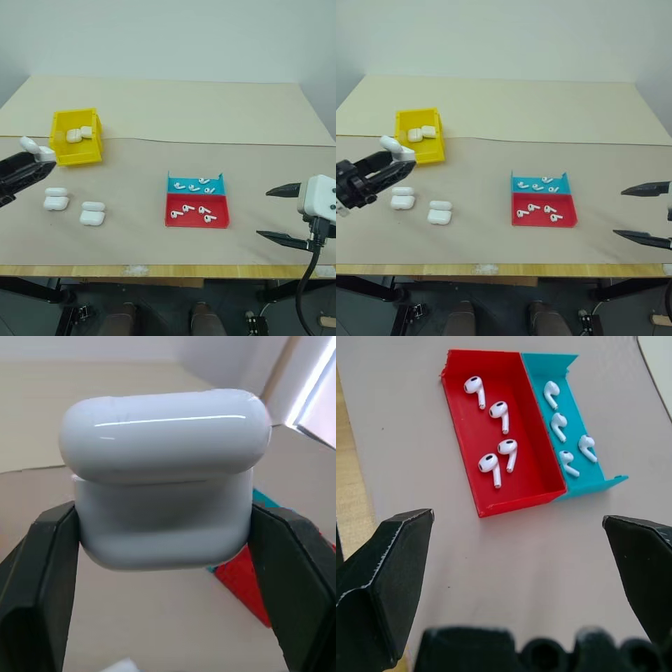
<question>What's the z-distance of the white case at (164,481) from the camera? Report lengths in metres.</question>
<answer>About 0.082 m.</answer>
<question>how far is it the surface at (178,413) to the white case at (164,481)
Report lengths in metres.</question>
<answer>About 0.017 m.</answer>
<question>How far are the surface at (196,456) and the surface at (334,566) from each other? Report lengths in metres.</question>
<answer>About 0.036 m.</answer>
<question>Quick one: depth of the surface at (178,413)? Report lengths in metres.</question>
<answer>About 0.074 m.</answer>
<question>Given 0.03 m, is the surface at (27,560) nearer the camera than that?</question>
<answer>Nope.</answer>
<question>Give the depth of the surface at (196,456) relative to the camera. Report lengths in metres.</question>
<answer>About 0.074 m.</answer>
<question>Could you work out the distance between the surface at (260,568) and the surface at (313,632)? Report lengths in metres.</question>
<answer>About 0.026 m.</answer>
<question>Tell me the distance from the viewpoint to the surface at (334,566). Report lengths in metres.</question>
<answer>About 0.069 m.</answer>
